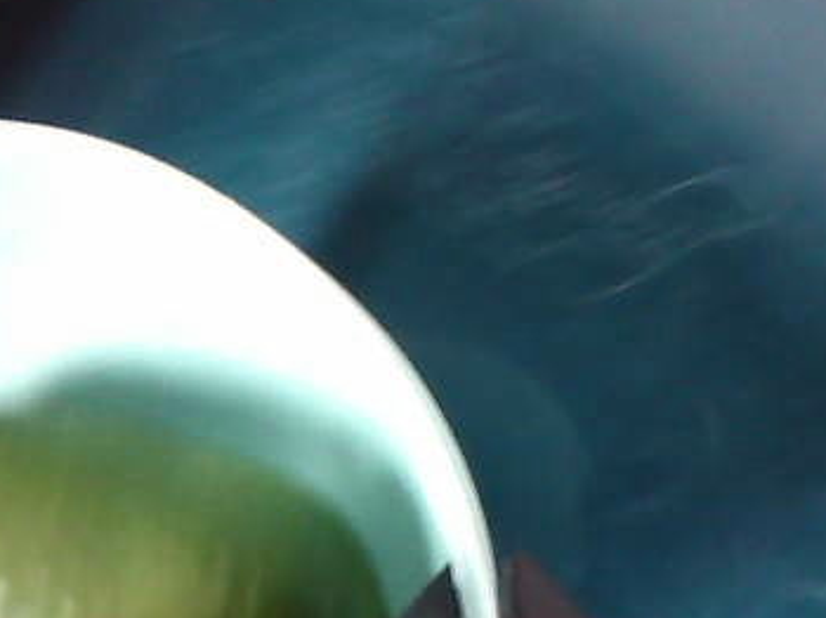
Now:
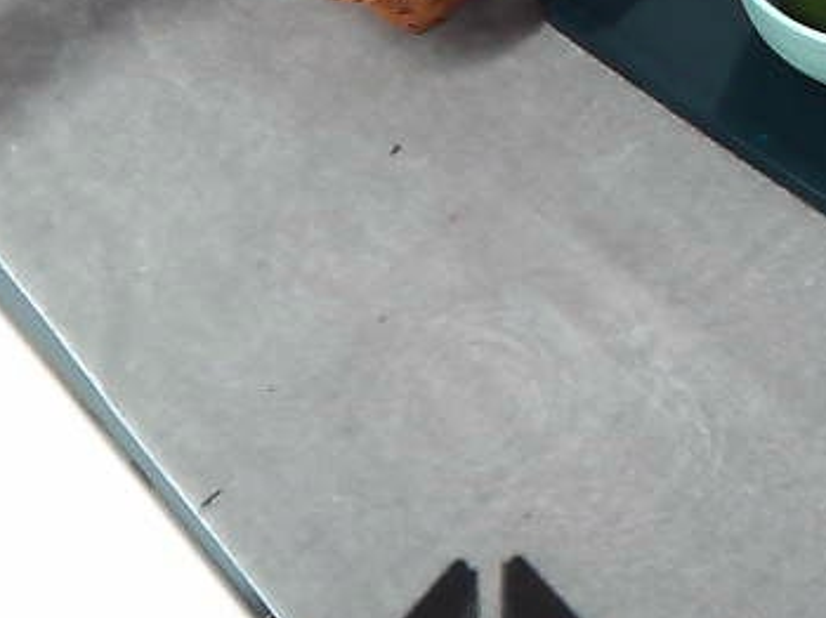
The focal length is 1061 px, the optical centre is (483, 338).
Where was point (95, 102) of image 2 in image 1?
out of view
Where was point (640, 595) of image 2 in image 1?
out of view
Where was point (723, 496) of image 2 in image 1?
out of view
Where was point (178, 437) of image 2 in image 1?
out of view
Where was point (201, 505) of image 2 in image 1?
out of view
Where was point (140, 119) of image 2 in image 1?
out of view
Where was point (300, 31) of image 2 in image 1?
out of view
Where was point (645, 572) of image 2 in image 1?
out of view
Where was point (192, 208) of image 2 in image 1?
out of view
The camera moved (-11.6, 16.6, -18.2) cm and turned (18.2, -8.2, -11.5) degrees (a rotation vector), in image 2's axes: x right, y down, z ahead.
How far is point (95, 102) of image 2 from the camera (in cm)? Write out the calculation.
Same point in image 1: out of view, so can't triangulate
Depth ≈ 48.3 cm
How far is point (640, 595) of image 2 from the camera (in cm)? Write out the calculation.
Same point in image 1: out of view, so can't triangulate
Depth ≈ 34.4 cm
